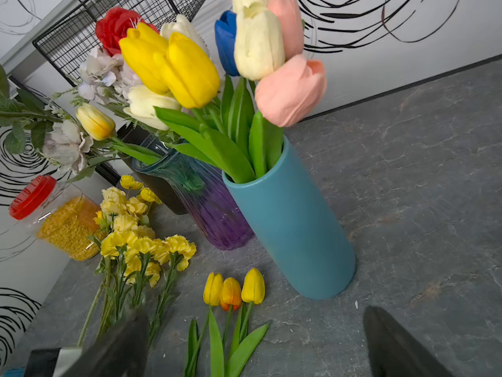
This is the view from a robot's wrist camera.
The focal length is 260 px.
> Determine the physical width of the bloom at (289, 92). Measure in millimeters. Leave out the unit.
31
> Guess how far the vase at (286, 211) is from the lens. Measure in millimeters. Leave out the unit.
249
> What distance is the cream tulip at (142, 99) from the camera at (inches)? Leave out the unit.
8.2
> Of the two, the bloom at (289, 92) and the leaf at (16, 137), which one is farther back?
leaf
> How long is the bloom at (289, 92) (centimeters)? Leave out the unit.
4.4
